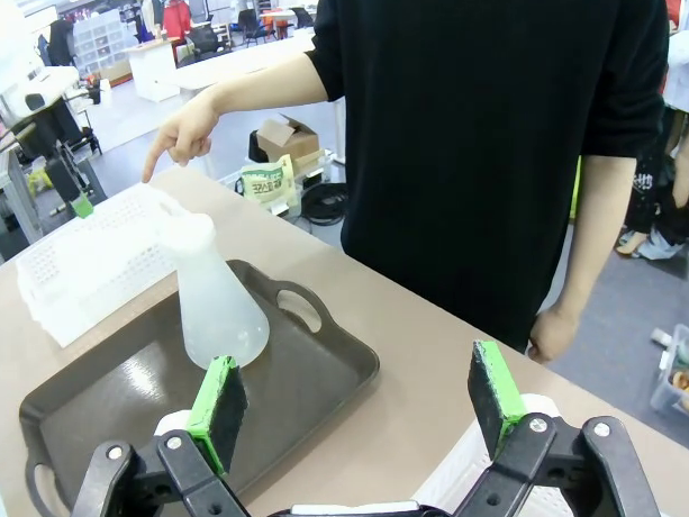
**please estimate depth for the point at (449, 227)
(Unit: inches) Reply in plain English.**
The depth of the point at (449, 227) is 18.6 in.

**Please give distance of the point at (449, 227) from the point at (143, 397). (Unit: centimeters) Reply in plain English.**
The 3D distance between the point at (449, 227) and the point at (143, 397) comes to 41.5 cm.

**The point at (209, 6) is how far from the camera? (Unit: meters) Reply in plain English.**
The estimated depth of the point at (209, 6) from the camera is 5.277 m.

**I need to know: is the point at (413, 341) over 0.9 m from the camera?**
nope

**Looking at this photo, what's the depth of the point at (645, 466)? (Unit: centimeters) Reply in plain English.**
The distance from the camera to the point at (645, 466) is 29.2 cm.

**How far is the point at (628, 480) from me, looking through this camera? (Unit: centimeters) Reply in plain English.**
Looking through the camera, the point at (628, 480) is about 6.2 cm away.

